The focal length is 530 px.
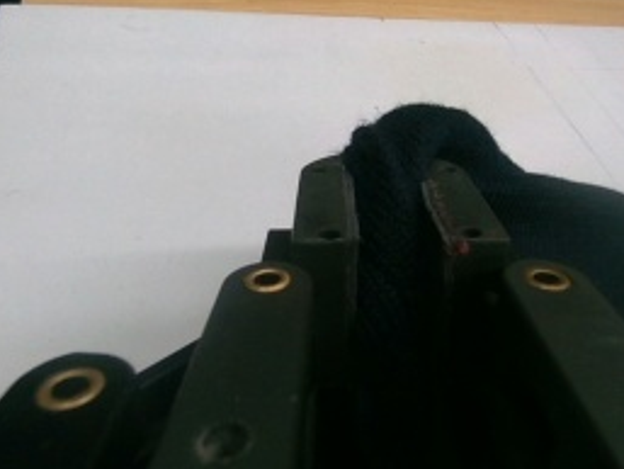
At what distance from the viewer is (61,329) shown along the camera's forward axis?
168 mm

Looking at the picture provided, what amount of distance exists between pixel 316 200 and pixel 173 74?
18.2 centimetres

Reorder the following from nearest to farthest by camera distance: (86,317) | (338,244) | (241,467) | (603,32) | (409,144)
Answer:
(241,467), (338,244), (409,144), (86,317), (603,32)

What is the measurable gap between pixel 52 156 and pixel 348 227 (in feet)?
0.541

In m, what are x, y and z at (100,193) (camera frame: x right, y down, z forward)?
(-0.079, -0.015, 0.203)

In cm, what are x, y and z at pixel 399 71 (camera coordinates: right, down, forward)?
(4.7, -8.8, 28.2)

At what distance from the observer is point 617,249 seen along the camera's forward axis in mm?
177

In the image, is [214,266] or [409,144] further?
[214,266]

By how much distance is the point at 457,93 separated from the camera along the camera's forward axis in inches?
10.93

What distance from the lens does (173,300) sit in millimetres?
179

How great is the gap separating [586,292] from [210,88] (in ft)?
0.700

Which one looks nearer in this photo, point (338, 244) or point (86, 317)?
point (338, 244)

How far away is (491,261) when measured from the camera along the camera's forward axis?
0.082 metres

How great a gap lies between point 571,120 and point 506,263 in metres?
0.236

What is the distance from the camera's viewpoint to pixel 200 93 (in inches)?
9.71

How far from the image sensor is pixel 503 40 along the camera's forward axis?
0.322 m

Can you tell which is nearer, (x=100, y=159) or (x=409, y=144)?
(x=409, y=144)

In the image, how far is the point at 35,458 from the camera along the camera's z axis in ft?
0.176

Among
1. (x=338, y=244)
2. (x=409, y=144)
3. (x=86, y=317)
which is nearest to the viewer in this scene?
(x=338, y=244)

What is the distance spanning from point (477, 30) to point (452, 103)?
0.275 feet

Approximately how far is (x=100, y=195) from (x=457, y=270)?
15.9 centimetres

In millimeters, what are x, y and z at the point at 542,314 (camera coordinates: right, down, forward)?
(30, 10, 67)

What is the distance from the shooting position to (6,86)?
0.233 meters
